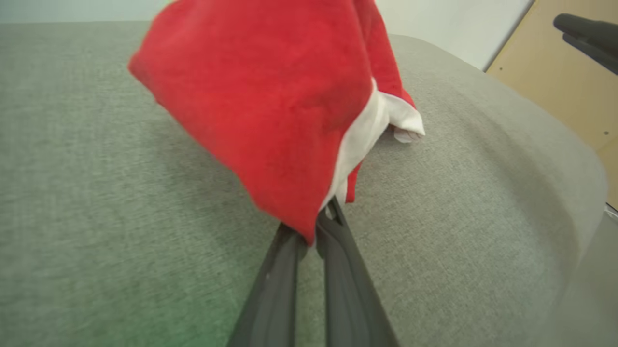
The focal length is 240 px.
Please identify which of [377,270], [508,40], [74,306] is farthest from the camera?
[508,40]

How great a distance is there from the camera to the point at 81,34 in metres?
0.194

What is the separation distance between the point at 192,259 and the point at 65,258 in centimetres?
4.5

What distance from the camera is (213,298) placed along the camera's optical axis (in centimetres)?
9.2

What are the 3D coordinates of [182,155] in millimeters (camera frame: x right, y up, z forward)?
(-67, 5, 128)

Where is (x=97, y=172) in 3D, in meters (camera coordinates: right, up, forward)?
(-0.098, -0.003, 0.109)

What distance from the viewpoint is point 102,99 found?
0.140 meters

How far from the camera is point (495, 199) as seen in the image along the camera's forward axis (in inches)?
7.22

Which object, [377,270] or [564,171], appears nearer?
[377,270]

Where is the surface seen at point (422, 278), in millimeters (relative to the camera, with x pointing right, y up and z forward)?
(61, -60, 125)

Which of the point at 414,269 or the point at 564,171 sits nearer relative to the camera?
the point at 414,269

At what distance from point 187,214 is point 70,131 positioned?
0.079 meters

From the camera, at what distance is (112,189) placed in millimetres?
106

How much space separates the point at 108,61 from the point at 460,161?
289 mm

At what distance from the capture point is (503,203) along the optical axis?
0.607 feet

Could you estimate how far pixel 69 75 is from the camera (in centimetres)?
14.7

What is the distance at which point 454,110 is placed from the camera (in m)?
0.280

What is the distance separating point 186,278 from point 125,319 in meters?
0.022

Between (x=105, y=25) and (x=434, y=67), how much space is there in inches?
16.98

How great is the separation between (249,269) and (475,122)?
0.295 m

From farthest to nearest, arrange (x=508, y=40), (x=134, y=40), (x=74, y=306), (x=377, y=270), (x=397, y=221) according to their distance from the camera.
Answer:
1. (x=508, y=40)
2. (x=134, y=40)
3. (x=397, y=221)
4. (x=377, y=270)
5. (x=74, y=306)

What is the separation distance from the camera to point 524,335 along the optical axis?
0.396ft

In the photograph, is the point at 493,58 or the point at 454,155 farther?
the point at 493,58
